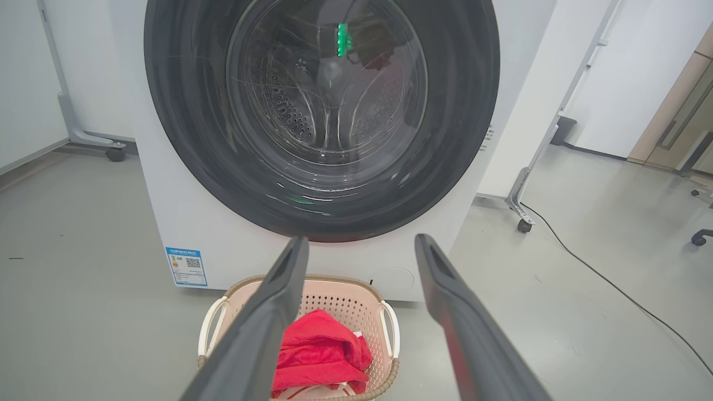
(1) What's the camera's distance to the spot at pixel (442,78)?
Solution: 38.1 centimetres
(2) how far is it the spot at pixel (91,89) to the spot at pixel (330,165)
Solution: 107.6 centimetres
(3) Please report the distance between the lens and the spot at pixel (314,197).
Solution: 47.2 centimetres
